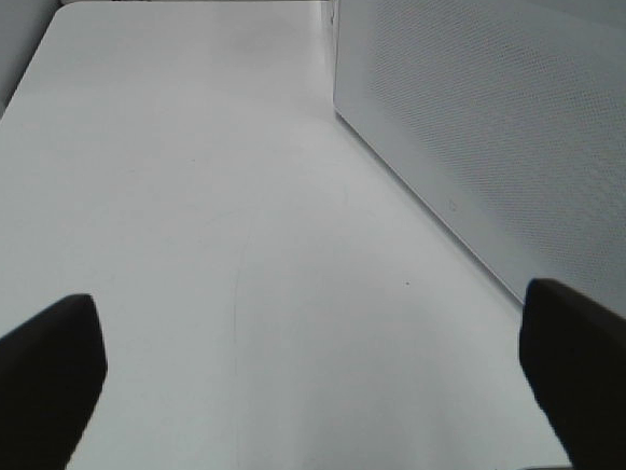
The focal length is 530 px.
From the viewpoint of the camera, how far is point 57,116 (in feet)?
1.78

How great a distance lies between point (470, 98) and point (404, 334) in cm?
17.3

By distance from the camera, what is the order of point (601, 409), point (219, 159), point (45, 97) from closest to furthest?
point (601, 409) → point (219, 159) → point (45, 97)

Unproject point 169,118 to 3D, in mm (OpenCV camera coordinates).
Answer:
(-146, -119, 539)

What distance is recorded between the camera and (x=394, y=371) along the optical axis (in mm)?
375

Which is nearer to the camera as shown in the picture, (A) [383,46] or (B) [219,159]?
(A) [383,46]

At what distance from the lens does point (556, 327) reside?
0.354ft

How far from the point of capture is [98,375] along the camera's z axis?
0.394 ft

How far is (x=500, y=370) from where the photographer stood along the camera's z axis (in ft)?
1.23

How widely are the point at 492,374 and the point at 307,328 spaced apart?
133 mm

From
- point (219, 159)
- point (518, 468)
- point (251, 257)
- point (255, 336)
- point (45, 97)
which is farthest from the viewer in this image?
point (45, 97)

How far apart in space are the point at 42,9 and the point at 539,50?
61.3cm

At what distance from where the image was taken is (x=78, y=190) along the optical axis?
0.48m

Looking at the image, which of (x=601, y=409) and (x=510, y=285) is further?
(x=510, y=285)

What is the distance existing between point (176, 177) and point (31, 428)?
41.1 cm

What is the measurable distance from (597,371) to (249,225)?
0.38 m

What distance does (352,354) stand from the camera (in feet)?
1.25

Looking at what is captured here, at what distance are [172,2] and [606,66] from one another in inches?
22.42

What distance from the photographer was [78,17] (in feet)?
2.15

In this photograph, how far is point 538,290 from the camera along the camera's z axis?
0.12 meters

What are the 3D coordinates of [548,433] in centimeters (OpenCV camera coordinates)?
(15.1, 12.7, 35.0)

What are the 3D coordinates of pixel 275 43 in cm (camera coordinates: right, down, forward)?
(-4.4, -22.6, 62.0)

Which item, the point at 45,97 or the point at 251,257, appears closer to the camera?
the point at 251,257
